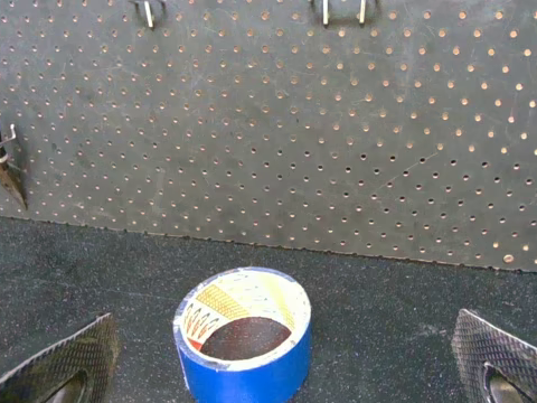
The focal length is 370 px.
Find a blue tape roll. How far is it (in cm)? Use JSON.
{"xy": [248, 378], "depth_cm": 21.1}
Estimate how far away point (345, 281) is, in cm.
34.1
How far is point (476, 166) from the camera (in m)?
0.322
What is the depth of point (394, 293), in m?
0.325
